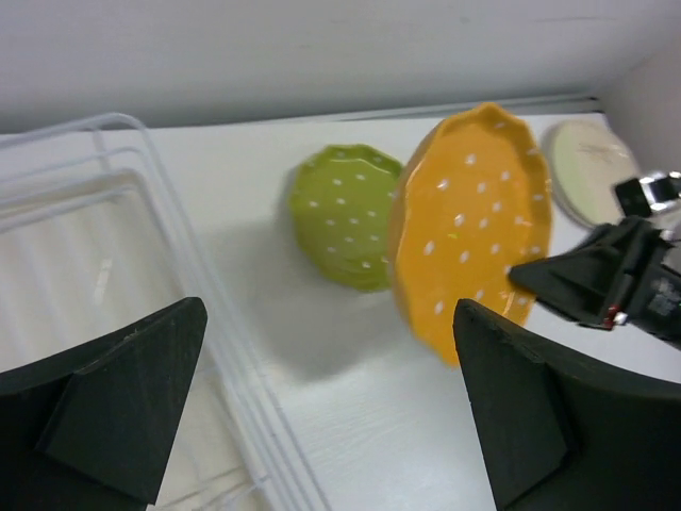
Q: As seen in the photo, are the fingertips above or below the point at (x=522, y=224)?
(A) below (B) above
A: A
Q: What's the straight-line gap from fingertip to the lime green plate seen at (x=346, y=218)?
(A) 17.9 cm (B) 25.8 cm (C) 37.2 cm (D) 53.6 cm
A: C
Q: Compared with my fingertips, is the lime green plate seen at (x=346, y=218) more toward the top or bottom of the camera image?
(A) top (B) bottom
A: A
